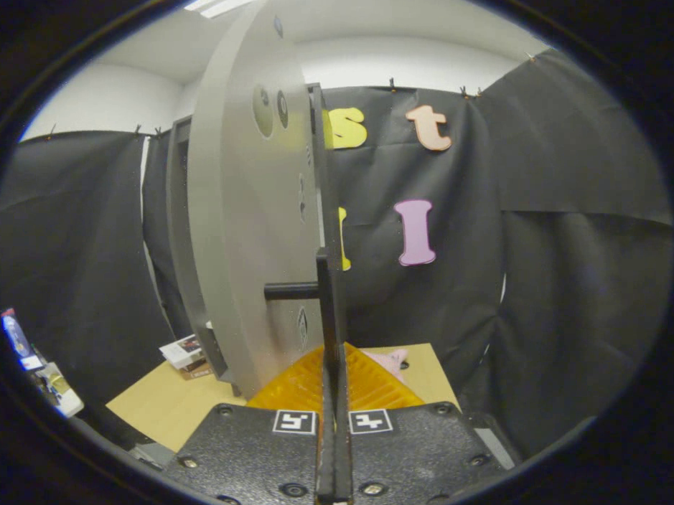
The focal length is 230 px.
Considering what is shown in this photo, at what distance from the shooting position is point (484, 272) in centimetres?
110.4

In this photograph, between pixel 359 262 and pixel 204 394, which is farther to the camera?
pixel 359 262

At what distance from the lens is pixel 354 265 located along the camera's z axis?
1136 millimetres

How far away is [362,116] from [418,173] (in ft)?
1.50

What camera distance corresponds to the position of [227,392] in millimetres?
522

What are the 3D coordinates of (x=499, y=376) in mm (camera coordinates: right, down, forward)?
(1000, 842, 964)

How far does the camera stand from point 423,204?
3.513ft

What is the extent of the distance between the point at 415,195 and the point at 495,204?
47.6 cm

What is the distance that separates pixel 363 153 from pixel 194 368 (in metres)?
1.26

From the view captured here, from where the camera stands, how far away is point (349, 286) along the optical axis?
1153mm

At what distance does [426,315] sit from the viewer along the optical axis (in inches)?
46.14

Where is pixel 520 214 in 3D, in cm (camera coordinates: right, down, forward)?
(93.7, -23.4, 92.2)

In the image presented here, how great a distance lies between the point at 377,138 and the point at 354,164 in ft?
0.69

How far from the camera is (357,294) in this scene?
1.16 metres

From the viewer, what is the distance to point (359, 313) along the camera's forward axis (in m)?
1.18

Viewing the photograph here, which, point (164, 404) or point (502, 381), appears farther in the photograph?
point (502, 381)

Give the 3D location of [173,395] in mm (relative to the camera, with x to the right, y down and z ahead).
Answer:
(-492, 490, 444)

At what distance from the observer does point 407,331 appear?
1.19 m

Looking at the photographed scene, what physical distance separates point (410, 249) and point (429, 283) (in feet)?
0.78

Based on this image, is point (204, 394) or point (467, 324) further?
point (467, 324)

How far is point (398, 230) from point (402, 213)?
9.8 centimetres
